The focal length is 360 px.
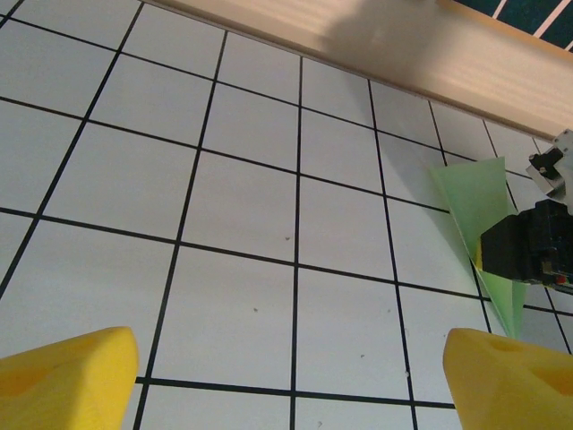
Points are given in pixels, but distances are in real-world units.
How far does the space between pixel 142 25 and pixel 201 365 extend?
366 mm

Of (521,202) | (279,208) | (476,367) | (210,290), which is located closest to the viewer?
(476,367)

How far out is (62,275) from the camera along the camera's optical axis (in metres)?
0.239

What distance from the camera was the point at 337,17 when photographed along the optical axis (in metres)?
0.451

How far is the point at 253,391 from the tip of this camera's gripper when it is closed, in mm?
173

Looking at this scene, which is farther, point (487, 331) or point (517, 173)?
point (517, 173)

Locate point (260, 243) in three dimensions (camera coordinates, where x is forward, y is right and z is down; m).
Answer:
(0.303, -0.020, 0.022)

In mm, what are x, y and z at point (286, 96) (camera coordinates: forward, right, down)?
(412, 1, -141)

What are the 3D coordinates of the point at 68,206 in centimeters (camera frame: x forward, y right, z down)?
(26.4, -16.3, -0.8)

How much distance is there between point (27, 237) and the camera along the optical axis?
0.800 ft

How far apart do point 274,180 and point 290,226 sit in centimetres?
5.1

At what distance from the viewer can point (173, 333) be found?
24.4cm

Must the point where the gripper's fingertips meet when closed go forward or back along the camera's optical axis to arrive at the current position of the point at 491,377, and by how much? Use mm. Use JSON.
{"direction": "back", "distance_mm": 19}

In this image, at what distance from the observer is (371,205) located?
36.9cm

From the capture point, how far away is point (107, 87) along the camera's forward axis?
0.333 meters

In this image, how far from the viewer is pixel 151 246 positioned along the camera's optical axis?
10.64 inches

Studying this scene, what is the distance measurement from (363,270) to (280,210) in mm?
93

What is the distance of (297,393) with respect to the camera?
0.824 ft

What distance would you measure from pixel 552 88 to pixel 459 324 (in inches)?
17.16

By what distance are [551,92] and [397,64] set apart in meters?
0.256

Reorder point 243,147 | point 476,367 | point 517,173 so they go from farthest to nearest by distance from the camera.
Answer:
point 517,173 → point 243,147 → point 476,367

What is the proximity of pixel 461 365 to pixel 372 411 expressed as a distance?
0.680 ft

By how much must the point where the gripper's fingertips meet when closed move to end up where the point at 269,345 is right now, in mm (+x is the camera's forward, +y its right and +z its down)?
(168, -13, 61)

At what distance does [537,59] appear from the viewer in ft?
1.632

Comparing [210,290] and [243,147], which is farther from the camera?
[243,147]

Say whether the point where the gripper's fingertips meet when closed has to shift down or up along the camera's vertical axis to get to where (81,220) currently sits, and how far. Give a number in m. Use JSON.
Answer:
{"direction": "up", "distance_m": 0.031}

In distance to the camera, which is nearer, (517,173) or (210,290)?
(210,290)
